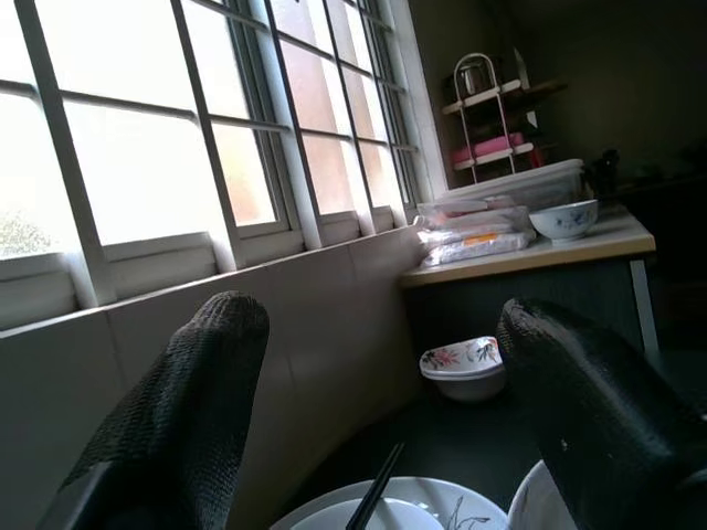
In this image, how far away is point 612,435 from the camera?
0.203ft

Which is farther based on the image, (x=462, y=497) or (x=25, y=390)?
(x=462, y=497)

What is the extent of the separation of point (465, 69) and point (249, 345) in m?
1.335

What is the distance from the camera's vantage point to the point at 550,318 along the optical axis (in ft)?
0.273

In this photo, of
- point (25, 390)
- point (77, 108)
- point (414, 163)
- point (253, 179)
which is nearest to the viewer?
point (25, 390)

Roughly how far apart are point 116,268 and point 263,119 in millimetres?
376

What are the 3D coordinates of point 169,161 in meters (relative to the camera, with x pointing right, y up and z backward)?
(-0.231, 0.128, -0.558)

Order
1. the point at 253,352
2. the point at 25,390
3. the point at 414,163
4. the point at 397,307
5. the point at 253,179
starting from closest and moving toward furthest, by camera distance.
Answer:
the point at 253,352 → the point at 25,390 → the point at 253,179 → the point at 397,307 → the point at 414,163

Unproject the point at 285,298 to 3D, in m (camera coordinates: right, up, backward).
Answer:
(-0.086, -0.043, -0.556)

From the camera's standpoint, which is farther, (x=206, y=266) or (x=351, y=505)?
(x=206, y=266)

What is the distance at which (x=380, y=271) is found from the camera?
31.79 inches

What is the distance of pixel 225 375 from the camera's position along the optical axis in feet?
0.248

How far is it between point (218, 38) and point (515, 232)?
60.5cm

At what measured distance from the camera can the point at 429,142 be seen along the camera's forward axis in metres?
1.221

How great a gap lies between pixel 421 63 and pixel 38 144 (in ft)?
3.341

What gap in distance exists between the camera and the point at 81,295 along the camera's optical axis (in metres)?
0.419

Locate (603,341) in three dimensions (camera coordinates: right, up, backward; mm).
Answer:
(40, -12, -71)

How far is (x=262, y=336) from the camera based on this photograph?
0.100 metres

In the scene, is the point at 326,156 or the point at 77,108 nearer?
the point at 77,108

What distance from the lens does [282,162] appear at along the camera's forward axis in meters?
0.749

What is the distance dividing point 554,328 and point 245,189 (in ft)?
2.136

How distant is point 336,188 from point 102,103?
49.6 cm

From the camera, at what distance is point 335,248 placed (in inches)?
26.85
